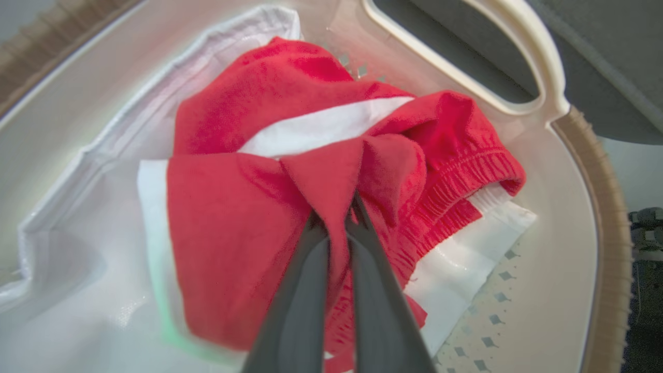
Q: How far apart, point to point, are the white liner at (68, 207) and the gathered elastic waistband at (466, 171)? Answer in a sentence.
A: Going straight from the white liner at (68, 207) to the gathered elastic waistband at (466, 171) covers 178mm.
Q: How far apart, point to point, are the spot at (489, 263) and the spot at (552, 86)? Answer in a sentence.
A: Going straight from the spot at (489, 263) to the spot at (552, 86) covers 106mm.
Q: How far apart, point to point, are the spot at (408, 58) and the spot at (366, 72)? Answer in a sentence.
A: Going straight from the spot at (408, 58) to the spot at (366, 72) covers 24mm.
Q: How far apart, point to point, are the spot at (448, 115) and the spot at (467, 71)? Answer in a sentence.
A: Going straight from the spot at (448, 115) to the spot at (467, 71) covers 22mm.
